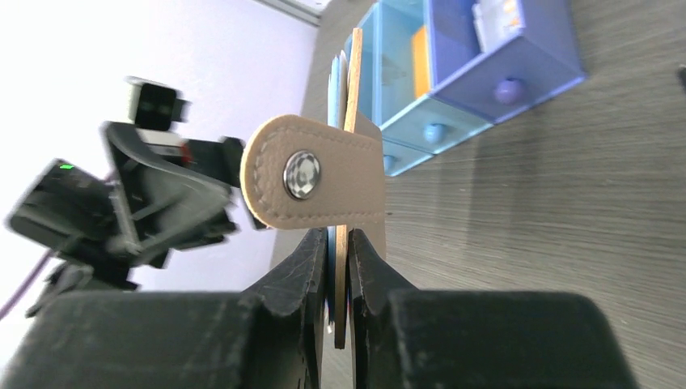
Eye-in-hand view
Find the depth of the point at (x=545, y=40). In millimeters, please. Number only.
218
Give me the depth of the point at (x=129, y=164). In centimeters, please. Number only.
25.1
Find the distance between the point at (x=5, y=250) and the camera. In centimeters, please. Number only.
61.4
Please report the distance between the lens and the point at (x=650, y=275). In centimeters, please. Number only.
18.7
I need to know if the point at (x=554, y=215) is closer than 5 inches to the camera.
no
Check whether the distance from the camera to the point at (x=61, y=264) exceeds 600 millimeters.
no
